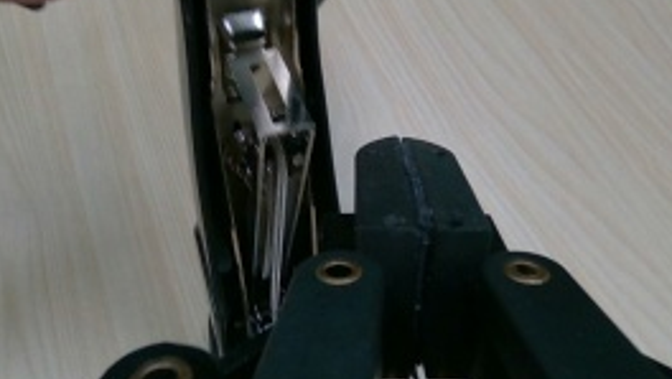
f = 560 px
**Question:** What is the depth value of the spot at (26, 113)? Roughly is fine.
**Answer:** 12 inches, roughly.

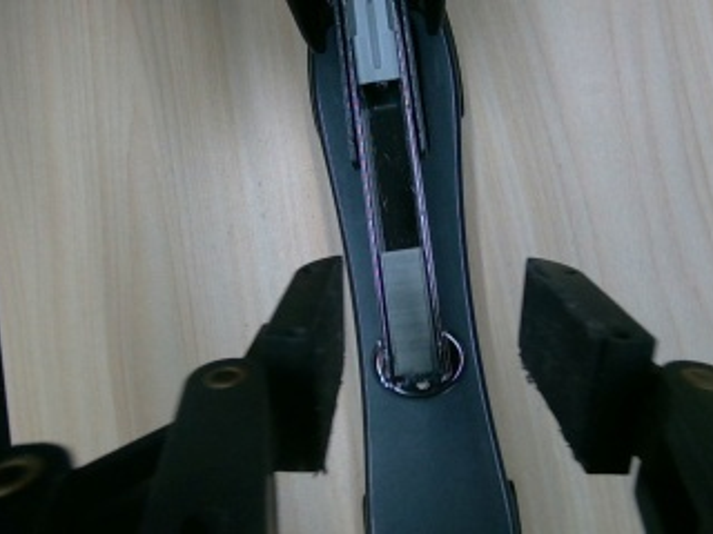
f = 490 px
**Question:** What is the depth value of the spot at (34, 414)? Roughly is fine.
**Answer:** 8 inches, roughly.

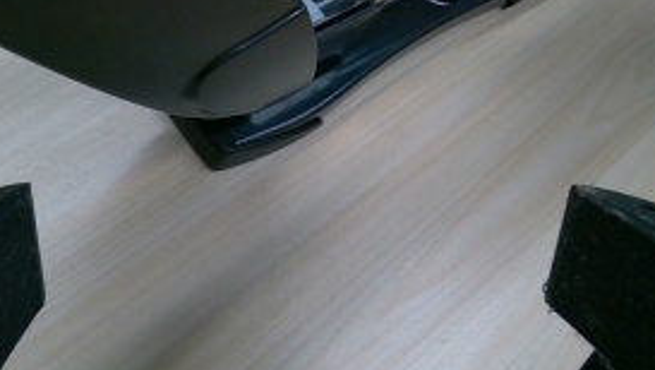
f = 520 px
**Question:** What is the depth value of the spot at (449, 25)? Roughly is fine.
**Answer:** 10 inches, roughly.

